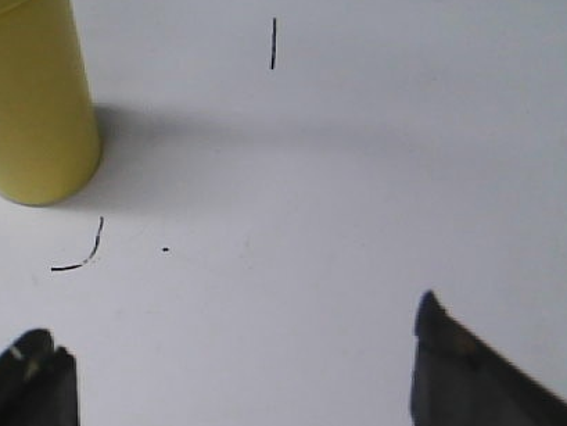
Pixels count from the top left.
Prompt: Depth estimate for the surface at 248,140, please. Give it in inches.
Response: 15 inches

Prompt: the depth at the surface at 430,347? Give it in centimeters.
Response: 11 centimeters

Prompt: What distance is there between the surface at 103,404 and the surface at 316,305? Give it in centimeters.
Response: 11 centimeters

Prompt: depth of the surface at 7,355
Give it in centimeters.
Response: 10 centimeters

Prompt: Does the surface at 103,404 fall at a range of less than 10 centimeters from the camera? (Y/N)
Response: N

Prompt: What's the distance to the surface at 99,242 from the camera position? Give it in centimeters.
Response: 34 centimeters

